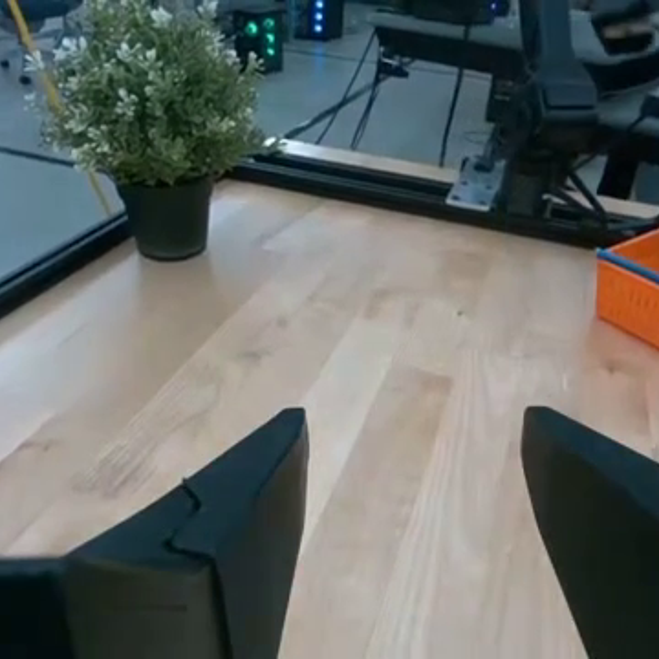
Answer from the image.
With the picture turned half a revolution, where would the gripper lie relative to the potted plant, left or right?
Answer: left
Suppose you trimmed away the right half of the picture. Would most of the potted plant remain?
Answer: yes
